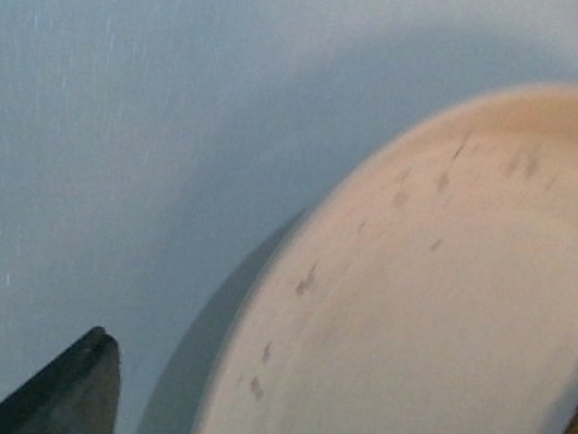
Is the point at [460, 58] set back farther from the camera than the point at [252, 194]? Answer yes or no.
Yes.
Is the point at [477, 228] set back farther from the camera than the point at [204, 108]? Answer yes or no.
Yes.
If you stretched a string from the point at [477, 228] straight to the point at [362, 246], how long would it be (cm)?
4.0cm.
